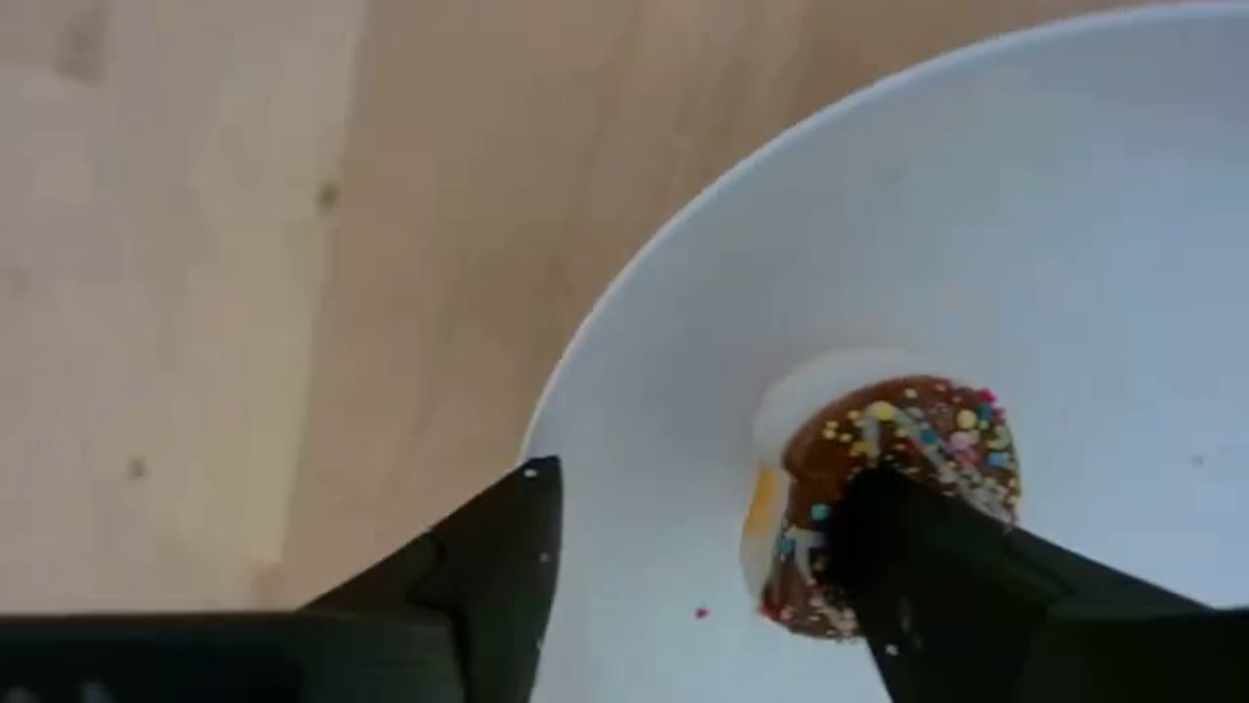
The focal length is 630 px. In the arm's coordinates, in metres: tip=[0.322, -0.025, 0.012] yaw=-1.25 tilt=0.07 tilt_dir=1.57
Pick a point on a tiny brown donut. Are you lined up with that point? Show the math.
Tiny brown donut: pixel (824, 455)
Going straight down, the gripper lands at: (687, 459)
Error right in the image: about 0.021 m
Error up in the image: about 0.008 m
Image right, in the arm's axes = (cos(yaw), sin(yaw)) = (cos(-1.25), sin(-1.25)) = (0.315, -0.949)
Image up, in the arm's axes = (-sin(yaw), cos(yaw)) = (0.949, 0.315)
Move = error right * image right + error up * image up = 0.021 * (0.315, -0.949) + 0.008 * (0.949, 0.315) = (0.014, -0.017) m
Goal = tip + move = (0.322, -0.025) + (0.014, -0.017) = (0.336, -0.042) m
Length of the move = sqrt(0.014^2 + (-0.017)^2) = 0.022 m
Lined up (within 0.02 m)? 0.022 >= 0.02, so no
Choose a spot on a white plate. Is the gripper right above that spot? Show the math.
White plate: pixel (1095, 235)
Going straight down, the gripper lands at: (687, 459)
Error right in the image: about 0.061 m
Error up in the image: about 0.040 m
Image right, in the arm's axes = (cos(yaw), sin(yaw)) = (cos(-1.25), sin(-1.25)) = (0.315, -0.949)
Image up, in the arm's axes = (-sin(yaw), cos(yaw)) = (0.949, 0.315)
Move = error right * image right + error up * image up = 0.061 * (0.315, -0.949) + 0.040 * (0.949, 0.315) = (0.057, -0.045) m
Goal = tip + move = (0.322, -0.025) + (0.057, -0.045) = (0.379, -0.070) m
Length of the move = sqrt(0.057^2 + (-0.045)^2) = 0.073 m
Lined up (within 0.02 m)? 0.073 >= 0.02, so no
